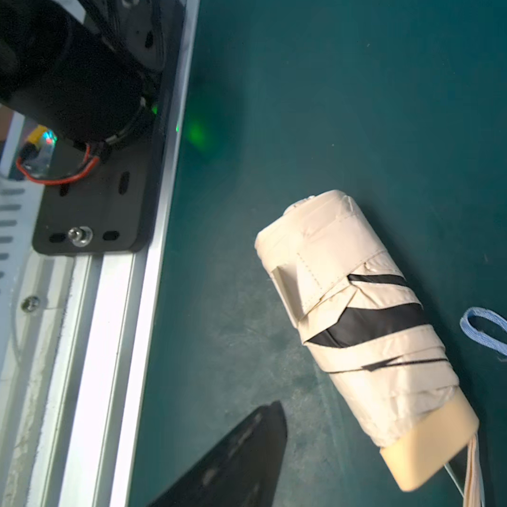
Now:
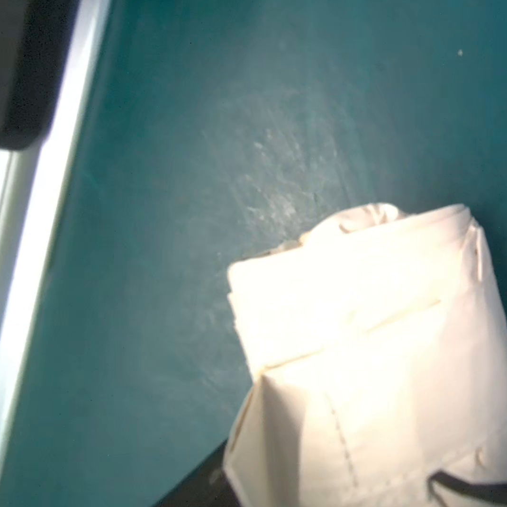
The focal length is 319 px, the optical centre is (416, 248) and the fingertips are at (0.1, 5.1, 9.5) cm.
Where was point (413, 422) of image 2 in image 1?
[336, 260]
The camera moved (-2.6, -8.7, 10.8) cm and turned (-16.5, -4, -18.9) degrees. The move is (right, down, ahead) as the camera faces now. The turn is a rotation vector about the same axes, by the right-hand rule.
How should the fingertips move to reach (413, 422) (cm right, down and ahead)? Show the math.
Match in image 1: (336, 260)
Lens distortion: small
With the camera's turn undone = (336, 260) rotated by (16.5, 4, 18.9) degrees = (372, 144)
Parallax in y = 144 - 422 = -278 px
Pixels from centre = 144 - 248 = -104 px
Depth = (focal length × move down - pixels from centre × move ahead) / parallax = (319 × (-8.7) - (-104) × 10.8) / (-278) = (-2775.3 - (-1123.2)) / (-278) = -1652.1 / (-278) = 5.9 cm
Right of the camera ≈ -0.1 cm
Down from the camera ≈ 3.1 cm
Offset = (right, down, depth) - fingertips = (-0.1, 3.1, 5.9) - (0.1, 5.1, 9.5) = (-0.2, -2.0, -3.6) cm
Would closing now pinch that exact spot? no
